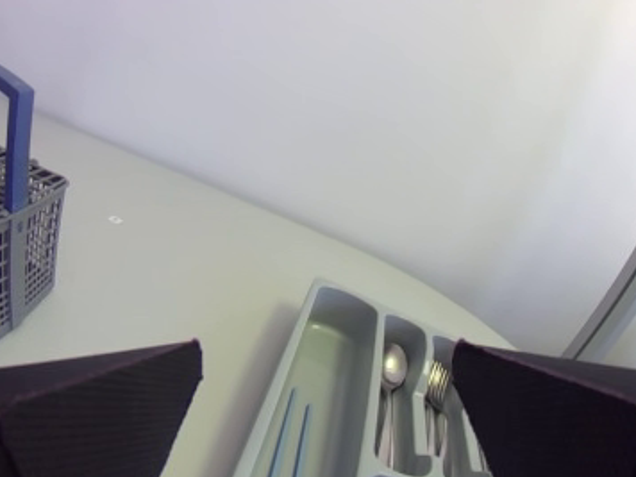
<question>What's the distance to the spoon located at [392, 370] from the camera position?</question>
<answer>43.7 centimetres.</answer>
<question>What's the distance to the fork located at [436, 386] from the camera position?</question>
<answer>44.4 centimetres.</answer>
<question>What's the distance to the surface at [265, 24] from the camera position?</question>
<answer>65.9 centimetres.</answer>
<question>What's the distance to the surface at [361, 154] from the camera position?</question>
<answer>73.7 centimetres.</answer>
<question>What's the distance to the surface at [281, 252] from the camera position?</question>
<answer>63.5 centimetres.</answer>
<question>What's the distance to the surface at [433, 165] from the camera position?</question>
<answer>73.2 centimetres.</answer>
